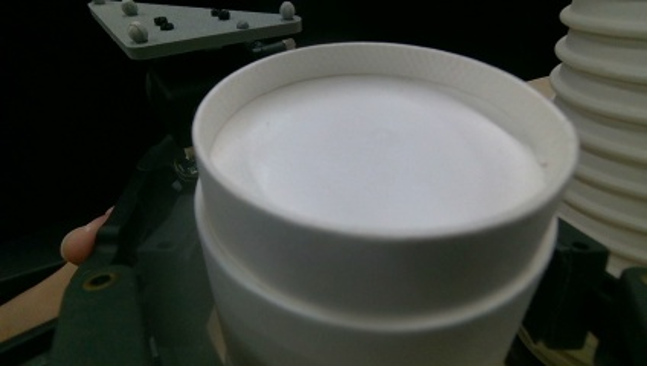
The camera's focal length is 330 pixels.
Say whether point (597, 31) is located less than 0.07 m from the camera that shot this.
no

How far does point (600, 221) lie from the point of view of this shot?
Close to 0.120 m.

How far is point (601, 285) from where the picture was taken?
The camera is 0.071 m from point (601, 285).

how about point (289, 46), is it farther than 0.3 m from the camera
no

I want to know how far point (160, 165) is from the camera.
About 0.138 m from the camera.

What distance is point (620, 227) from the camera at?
Roughly 0.115 m from the viewpoint.

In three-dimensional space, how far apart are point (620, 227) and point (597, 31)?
~0.067 m

